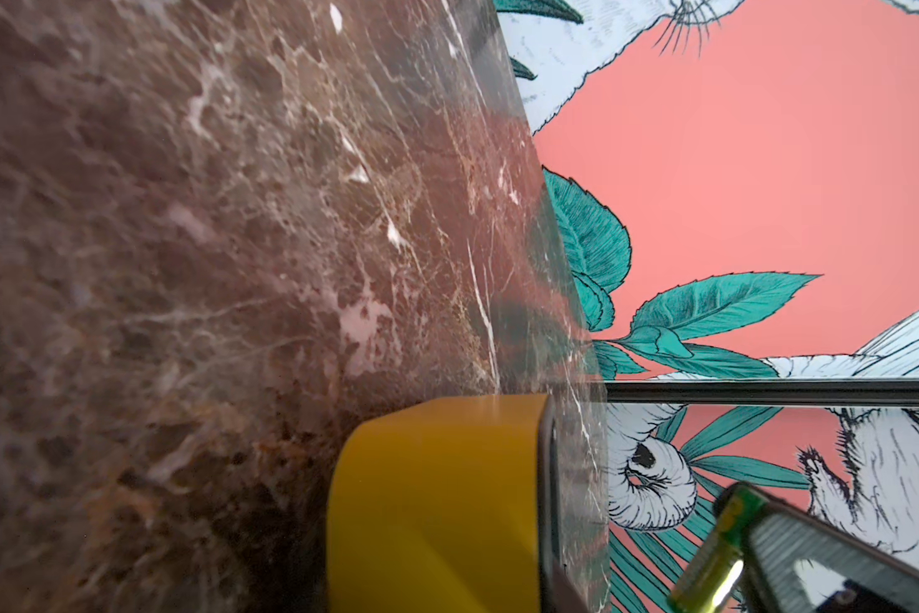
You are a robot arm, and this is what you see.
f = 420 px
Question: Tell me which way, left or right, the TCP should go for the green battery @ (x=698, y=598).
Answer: right

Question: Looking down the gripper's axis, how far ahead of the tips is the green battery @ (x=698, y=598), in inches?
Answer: 1.0 in

